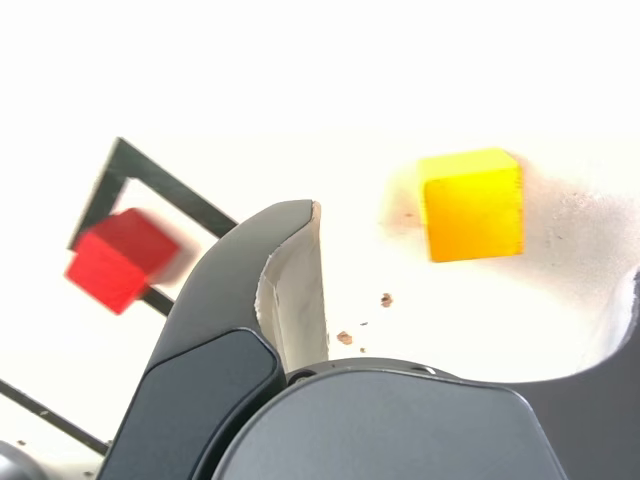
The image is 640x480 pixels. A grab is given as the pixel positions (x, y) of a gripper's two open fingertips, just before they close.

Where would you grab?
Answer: [[397, 205], [530, 187]]

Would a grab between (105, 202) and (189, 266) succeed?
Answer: Yes

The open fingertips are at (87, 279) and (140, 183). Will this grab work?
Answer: Yes

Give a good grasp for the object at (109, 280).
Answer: [[93, 220], [177, 285]]

